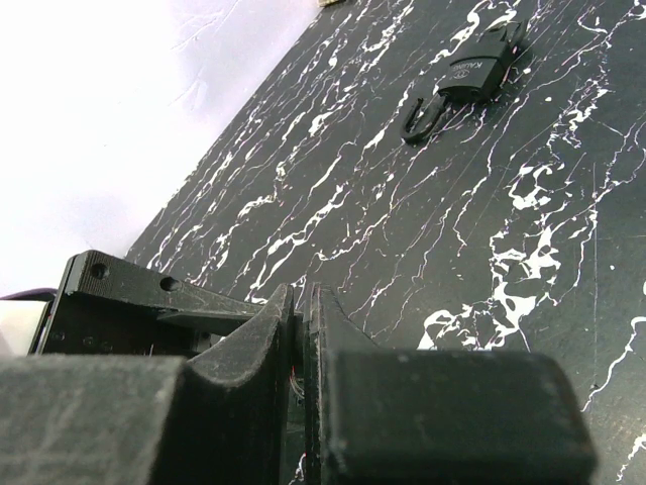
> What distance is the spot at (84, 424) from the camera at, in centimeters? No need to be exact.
~3 centimeters.
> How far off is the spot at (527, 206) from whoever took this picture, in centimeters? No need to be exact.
~29 centimeters.
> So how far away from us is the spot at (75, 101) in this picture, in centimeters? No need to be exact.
~60 centimeters.
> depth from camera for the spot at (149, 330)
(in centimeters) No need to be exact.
~21 centimeters.
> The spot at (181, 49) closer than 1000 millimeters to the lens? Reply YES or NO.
YES.
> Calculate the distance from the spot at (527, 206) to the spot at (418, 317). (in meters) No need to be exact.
~0.11 meters.
